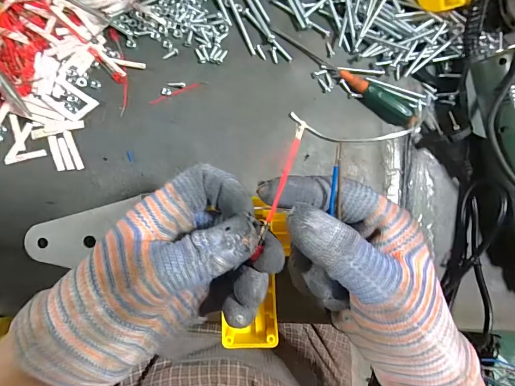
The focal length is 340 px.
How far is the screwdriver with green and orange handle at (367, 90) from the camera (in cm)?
29.5
